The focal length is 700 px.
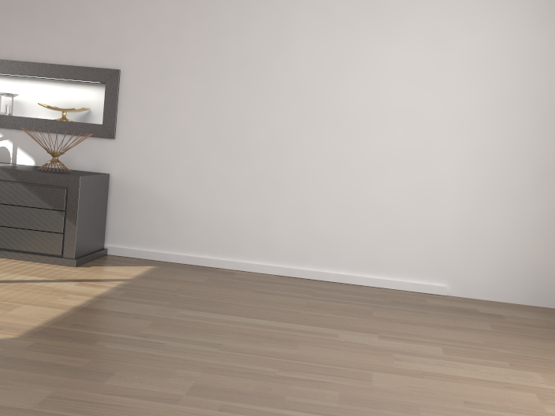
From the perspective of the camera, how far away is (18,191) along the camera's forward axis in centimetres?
471

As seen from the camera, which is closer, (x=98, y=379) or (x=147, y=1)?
(x=98, y=379)

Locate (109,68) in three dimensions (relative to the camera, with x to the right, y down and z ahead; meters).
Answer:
(-1.23, -1.03, 5.13)

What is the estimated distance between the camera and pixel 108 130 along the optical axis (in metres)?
5.15

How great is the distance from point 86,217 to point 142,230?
505mm

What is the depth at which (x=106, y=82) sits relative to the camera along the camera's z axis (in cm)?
512

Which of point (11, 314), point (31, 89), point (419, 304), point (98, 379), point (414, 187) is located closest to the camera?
point (98, 379)

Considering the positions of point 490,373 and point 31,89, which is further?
point 31,89

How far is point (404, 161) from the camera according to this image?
486 centimetres

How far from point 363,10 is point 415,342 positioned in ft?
7.86

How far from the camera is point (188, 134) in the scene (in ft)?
16.7

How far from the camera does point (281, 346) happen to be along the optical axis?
3329 millimetres

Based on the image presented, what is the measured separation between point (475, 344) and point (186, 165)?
2448 mm

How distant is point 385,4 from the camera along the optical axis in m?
4.79

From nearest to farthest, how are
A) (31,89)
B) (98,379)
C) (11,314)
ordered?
(98,379), (11,314), (31,89)

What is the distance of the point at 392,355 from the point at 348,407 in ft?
2.52

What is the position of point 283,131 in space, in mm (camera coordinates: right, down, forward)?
(42, -549, 4974)

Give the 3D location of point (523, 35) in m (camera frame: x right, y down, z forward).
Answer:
(1.66, -1.16, 4.67)

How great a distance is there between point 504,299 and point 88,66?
342cm

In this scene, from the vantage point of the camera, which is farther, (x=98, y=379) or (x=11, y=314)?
(x=11, y=314)

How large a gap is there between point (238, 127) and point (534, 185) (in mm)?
2100

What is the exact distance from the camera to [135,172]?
517 cm

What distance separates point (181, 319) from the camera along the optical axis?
143 inches
